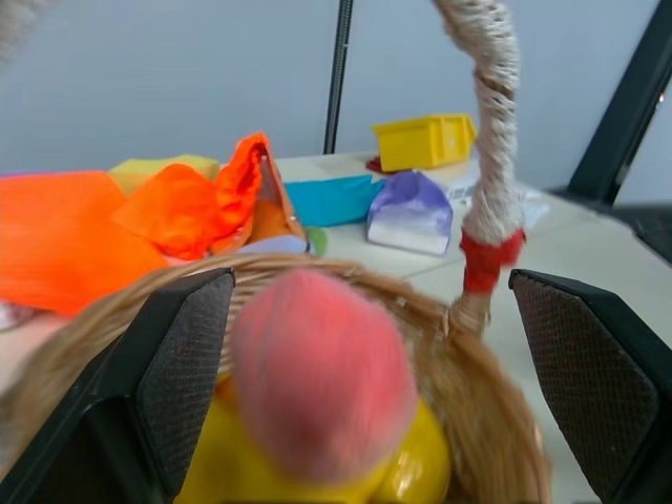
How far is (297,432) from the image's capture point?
0.405ft

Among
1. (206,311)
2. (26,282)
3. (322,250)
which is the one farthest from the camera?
(322,250)

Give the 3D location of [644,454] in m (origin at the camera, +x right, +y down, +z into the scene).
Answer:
(0.045, 0.030, 0.060)

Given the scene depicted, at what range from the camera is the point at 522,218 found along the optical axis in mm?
170

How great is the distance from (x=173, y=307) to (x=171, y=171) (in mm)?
428

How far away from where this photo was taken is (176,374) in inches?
2.73

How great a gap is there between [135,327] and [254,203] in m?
0.340

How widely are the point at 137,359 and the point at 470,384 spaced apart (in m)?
0.171

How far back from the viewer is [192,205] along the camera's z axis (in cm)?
41.6

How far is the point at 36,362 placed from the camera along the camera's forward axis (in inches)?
5.86

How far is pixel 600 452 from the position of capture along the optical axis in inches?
2.76

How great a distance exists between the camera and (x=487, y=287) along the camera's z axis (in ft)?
0.611

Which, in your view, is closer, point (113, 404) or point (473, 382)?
point (113, 404)

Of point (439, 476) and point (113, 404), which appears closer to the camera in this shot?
point (113, 404)

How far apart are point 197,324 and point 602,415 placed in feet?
0.242

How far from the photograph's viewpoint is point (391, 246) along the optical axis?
0.477 metres

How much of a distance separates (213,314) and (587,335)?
0.073 metres

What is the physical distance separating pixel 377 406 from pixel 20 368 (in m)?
0.138

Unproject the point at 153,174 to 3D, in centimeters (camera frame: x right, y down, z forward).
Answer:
(-20.5, -8.9, 46.5)

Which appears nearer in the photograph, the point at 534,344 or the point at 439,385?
the point at 534,344

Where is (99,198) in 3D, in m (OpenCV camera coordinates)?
(-0.220, -0.051, 0.382)

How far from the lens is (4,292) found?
0.910 ft

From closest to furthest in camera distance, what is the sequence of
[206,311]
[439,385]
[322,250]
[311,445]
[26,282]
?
[206,311] → [311,445] → [439,385] → [26,282] → [322,250]
